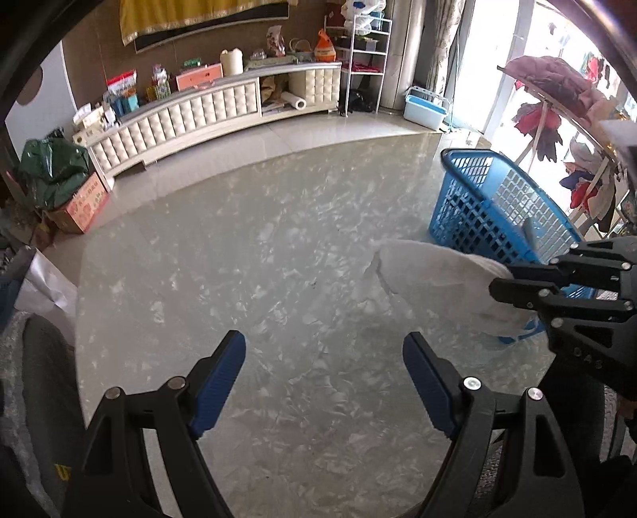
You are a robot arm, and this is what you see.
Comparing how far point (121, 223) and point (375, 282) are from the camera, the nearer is point (375, 282).
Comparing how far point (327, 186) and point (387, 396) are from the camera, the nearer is point (387, 396).
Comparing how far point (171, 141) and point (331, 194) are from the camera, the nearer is point (331, 194).
